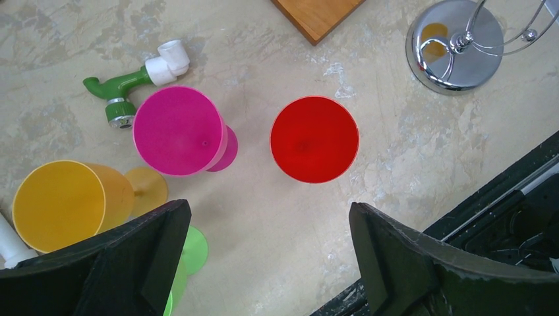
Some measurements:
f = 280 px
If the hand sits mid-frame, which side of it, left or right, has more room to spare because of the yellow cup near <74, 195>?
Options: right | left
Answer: right
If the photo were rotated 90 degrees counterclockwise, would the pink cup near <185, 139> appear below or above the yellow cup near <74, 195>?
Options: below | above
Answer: above
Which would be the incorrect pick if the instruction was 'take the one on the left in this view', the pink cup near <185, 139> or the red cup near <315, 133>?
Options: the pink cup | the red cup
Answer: the red cup
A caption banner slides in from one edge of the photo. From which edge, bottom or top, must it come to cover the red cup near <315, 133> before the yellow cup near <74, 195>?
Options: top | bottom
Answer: top
